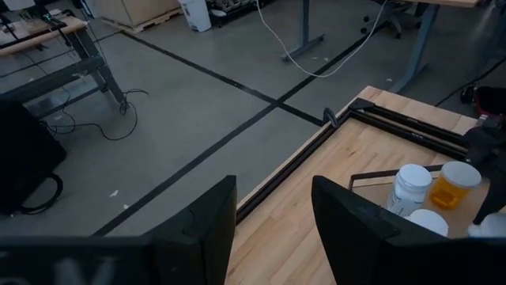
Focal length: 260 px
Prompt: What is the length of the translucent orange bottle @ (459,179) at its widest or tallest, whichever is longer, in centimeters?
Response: 7.4 centimeters

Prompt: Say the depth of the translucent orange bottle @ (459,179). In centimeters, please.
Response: 35.2 centimeters

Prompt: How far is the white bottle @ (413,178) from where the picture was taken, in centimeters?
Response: 34.1 centimeters

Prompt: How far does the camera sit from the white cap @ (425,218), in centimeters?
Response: 30.1 centimeters

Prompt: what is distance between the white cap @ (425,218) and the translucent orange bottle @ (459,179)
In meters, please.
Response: 0.105 meters

